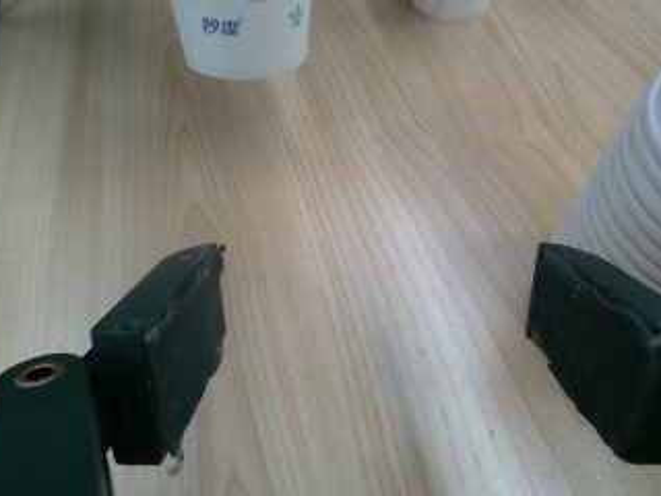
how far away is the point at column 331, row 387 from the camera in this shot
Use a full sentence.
From where the picture was taken, the point at column 331, row 387 is about 17.6 centimeters away.
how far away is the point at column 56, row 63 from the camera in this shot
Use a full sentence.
From where the picture was taken, the point at column 56, row 63 is about 29.9 centimeters away.
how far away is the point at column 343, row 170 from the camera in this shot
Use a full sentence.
From where the picture was taken, the point at column 343, row 170 is about 23.4 centimeters away.
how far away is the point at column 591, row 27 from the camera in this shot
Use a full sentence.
From where the picture was taken, the point at column 591, row 27 is about 28.5 centimeters away.
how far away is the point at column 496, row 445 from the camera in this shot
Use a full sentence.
From where the picture was taken, the point at column 496, row 445 is about 16.1 centimeters away.
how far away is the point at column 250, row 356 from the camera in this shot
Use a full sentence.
From where the picture was taken, the point at column 250, row 356 is about 18.5 centimeters away.
